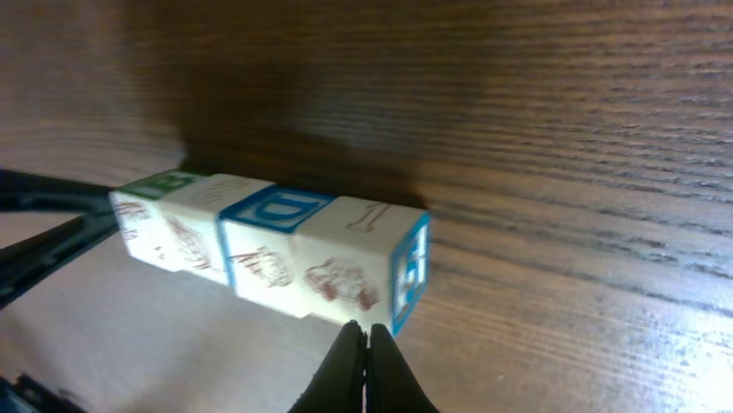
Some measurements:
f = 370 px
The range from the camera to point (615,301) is 103 mm.
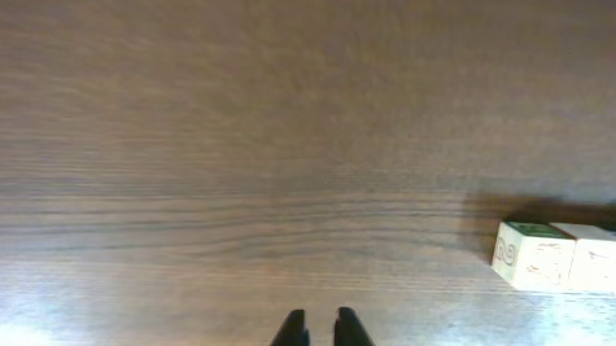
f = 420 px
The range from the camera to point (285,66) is 241 mm.
